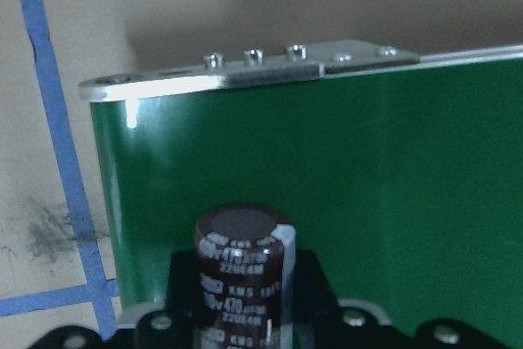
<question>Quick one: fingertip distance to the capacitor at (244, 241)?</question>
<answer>3.0 cm</answer>
